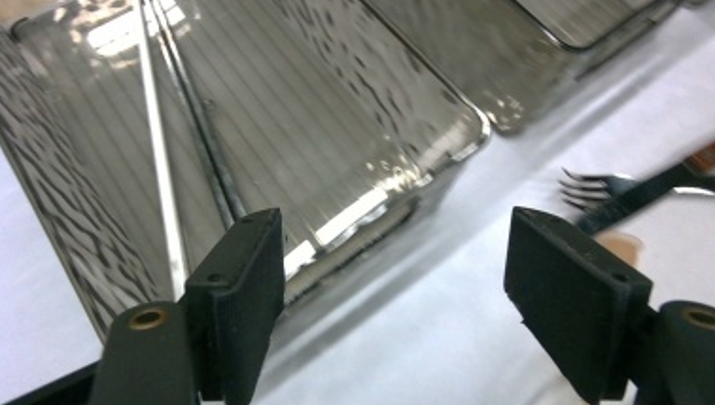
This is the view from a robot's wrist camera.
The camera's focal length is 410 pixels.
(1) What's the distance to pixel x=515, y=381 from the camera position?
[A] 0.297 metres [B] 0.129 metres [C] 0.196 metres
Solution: [C]
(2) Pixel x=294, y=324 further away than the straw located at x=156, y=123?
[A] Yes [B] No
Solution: [B]
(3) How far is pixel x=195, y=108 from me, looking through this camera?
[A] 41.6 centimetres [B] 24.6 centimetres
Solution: [B]
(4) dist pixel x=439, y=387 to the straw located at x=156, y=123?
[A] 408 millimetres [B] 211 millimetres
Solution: [B]
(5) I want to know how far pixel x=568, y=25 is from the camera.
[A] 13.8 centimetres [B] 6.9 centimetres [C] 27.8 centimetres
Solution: [C]
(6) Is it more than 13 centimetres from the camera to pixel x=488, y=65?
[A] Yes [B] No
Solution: [A]
